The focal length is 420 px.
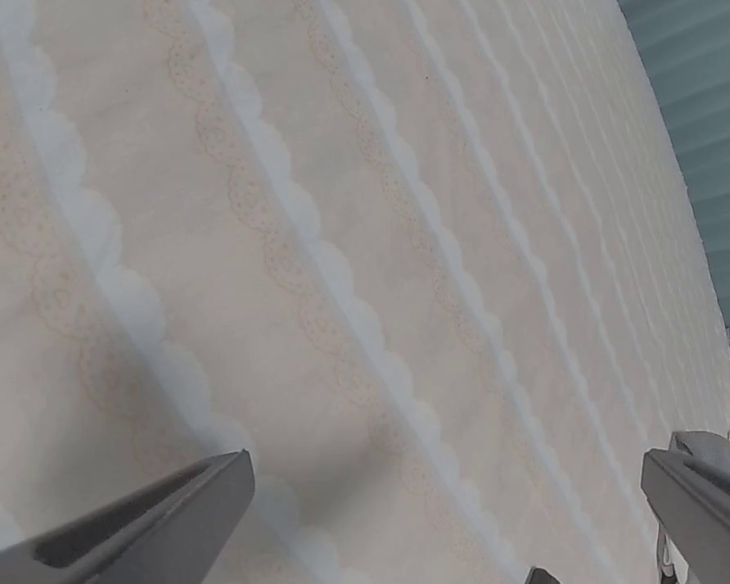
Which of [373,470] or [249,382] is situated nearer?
[249,382]

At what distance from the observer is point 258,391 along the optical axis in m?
0.157

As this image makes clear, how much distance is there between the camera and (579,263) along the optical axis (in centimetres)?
34.6

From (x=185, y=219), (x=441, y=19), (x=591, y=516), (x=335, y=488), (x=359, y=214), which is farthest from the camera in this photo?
(x=591, y=516)

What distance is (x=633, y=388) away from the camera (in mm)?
397

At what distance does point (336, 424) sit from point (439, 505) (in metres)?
0.077

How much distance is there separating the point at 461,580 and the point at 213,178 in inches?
9.06

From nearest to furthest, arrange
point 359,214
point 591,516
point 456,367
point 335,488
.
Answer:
point 335,488, point 359,214, point 456,367, point 591,516

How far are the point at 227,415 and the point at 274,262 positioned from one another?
6.0cm

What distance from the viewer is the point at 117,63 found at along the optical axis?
135mm

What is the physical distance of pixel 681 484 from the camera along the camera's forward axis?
66 millimetres

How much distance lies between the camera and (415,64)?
24.1cm

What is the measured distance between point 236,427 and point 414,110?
19.0 cm

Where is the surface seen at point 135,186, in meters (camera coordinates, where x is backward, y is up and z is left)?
(-0.138, 0.035, 0.080)

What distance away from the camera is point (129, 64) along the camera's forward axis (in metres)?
0.138

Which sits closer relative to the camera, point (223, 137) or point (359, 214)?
point (223, 137)

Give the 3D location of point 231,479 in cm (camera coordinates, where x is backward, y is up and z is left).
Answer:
(-9.9, -4.5, 3.3)

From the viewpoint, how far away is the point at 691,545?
6.2 centimetres

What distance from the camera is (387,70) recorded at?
0.225 m

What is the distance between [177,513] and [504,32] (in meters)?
0.410

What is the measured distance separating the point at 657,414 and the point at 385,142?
0.485 meters

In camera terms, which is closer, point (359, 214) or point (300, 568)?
point (300, 568)

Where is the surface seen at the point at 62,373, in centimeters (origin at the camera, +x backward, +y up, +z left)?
(-11.8, -2.5, 9.2)
